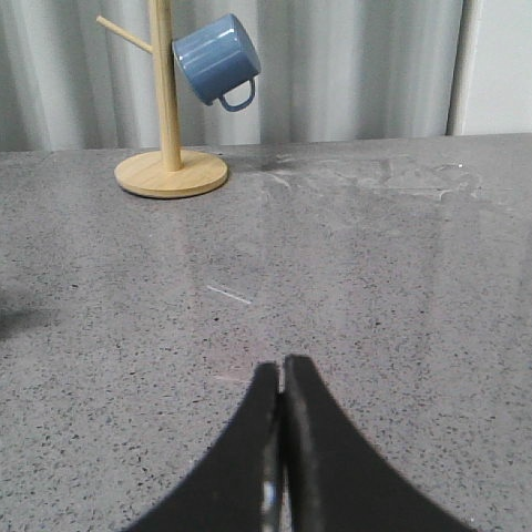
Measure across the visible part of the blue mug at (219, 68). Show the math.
Actual size ≈ 7.7 cm
Endpoints: (190, 83), (255, 51)
Size in pixels = √((255 − 190)² + (83 − 51)²) = 72 px
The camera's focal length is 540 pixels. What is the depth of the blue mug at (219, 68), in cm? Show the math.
Depth = focal length × actual size / size in pixels = 540 × 7.7 / 72 = 57.8 cm
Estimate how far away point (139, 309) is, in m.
0.391
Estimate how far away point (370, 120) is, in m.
0.779
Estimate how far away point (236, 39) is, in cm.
53.1
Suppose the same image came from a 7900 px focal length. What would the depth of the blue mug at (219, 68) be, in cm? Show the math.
Depth = focal length × actual size / size in pixels = 7900 × 7.7 / 72 = 844.9 cm
